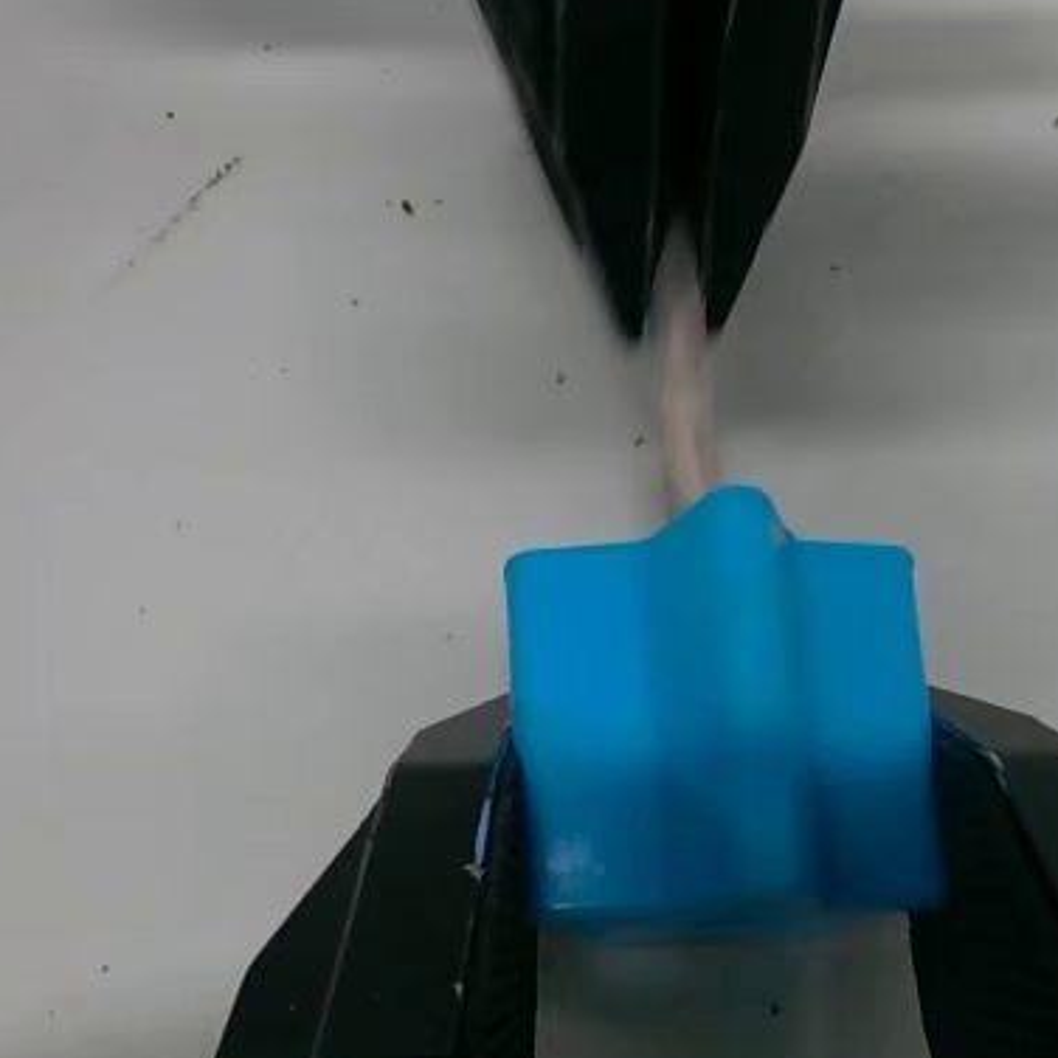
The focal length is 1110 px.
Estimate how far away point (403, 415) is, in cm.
11.3
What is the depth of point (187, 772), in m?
0.099
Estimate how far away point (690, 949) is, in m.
0.093
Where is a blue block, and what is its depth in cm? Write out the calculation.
Location: (724, 730)
Edges: (513, 734), (924, 685)
Apparent span = sqrt((924 - 513)^2 + (734 - 685)^2) = 414 px
True span: about 3.0 cm
Depth = focal length * true span / apparent span = 1110 * 3.0 / 414 = 8.0 cm
